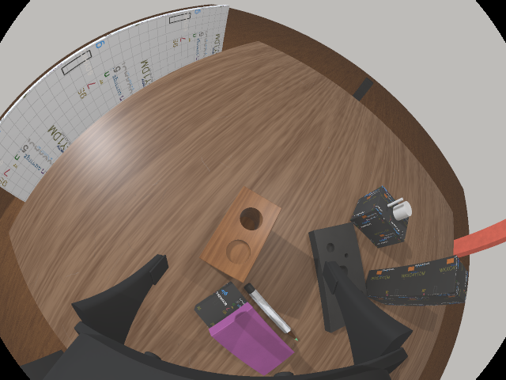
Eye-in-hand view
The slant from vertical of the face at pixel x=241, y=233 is 90°.
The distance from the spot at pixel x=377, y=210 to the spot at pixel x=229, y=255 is 21.3 cm.
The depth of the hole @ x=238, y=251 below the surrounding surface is 0.3 cm.
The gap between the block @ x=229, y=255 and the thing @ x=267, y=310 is 1.7 cm.
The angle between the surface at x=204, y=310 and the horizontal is 0°.
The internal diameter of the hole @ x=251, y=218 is 2.2 cm.
